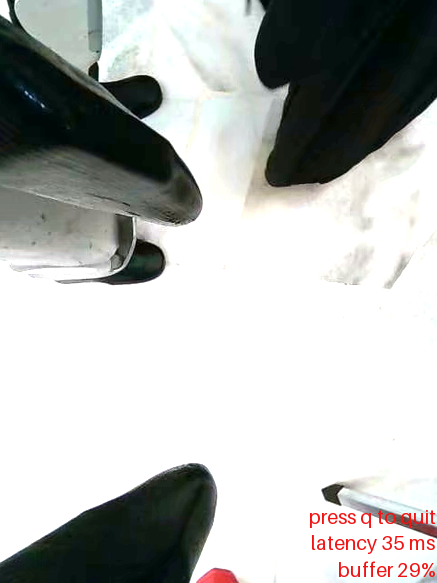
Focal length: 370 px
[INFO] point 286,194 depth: 25 in
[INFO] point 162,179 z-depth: 3 in
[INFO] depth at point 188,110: 25 in
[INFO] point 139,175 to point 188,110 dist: 25 in
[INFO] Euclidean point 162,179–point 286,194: 23 in
